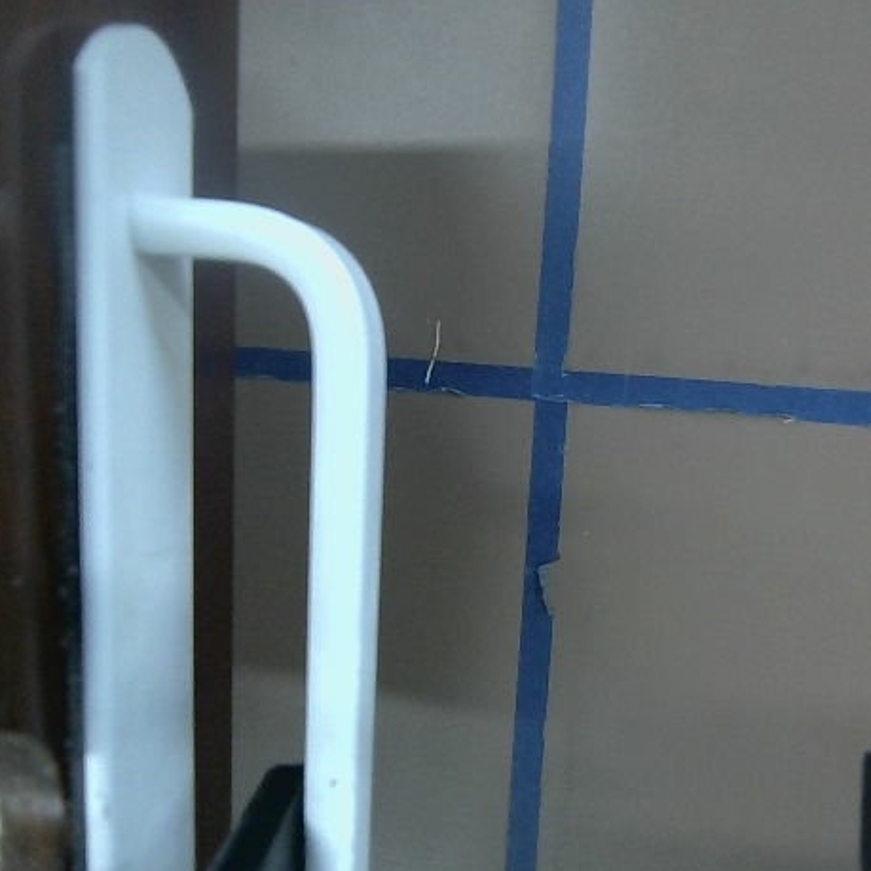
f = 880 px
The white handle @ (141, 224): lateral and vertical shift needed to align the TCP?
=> 0.067 m left, 0.095 m up
